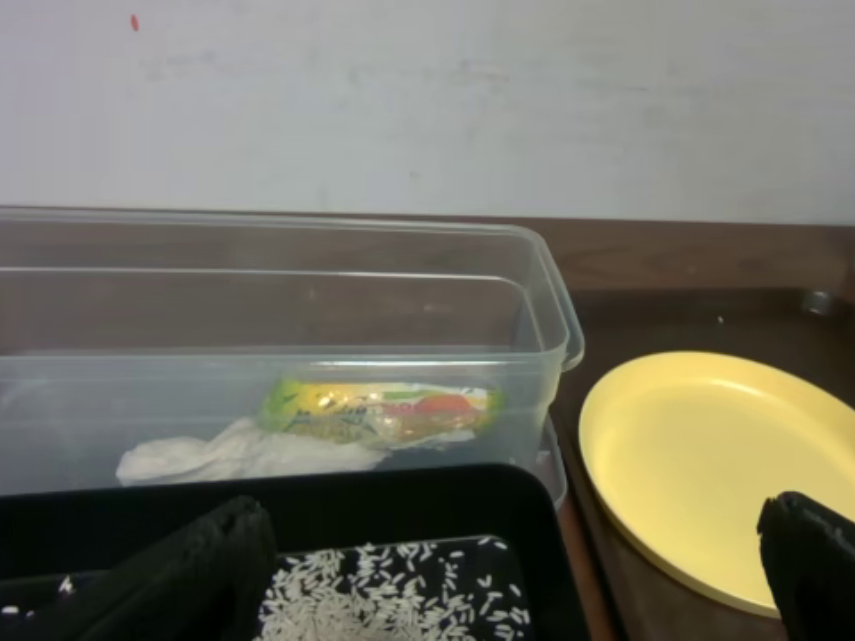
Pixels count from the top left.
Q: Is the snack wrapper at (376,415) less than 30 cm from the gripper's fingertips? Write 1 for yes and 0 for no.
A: 1
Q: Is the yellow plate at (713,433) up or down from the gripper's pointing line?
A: It's down in the gripper's frame.
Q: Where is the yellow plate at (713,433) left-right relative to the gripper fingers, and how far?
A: Approximately 4.8 in right.
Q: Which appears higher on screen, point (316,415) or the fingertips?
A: In the shot, point (316,415) appears higher than the fingertips.
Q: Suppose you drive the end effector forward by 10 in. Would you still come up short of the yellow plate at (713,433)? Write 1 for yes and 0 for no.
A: 0
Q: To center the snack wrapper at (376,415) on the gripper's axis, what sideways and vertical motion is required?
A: Go 2.8 in left and 4.1 in down.
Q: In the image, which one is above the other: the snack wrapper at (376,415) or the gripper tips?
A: The snack wrapper at (376,415) appears above the gripper tips in the image.
